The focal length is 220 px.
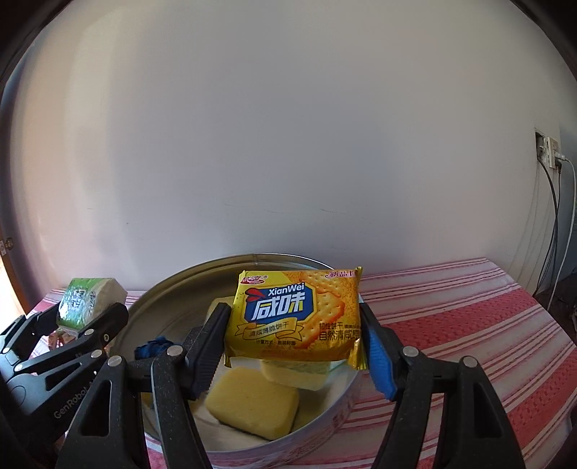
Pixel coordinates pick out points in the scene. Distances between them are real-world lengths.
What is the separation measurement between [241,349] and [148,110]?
0.37m

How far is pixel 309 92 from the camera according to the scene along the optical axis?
25.0cm

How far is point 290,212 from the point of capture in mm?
323

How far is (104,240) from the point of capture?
0.34 meters

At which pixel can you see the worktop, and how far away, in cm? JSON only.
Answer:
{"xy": [469, 318], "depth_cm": 21.4}

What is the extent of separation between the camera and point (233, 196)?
312 mm

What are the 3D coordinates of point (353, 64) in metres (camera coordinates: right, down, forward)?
(0.087, -0.261, 0.226)

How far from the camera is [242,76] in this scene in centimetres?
23.7

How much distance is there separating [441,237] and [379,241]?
129 millimetres

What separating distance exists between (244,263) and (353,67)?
12.54 inches

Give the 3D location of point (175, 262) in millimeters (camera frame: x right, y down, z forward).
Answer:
(-208, 25, 355)

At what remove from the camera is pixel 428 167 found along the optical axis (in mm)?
288

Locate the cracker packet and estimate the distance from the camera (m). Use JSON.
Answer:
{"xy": [295, 319], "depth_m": 0.100}

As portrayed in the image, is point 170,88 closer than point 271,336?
No

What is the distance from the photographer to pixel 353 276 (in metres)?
0.12

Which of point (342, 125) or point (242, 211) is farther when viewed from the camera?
point (242, 211)

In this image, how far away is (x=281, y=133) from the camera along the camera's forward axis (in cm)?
27.6

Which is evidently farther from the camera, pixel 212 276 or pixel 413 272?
pixel 413 272

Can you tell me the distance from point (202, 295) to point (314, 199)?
204 mm
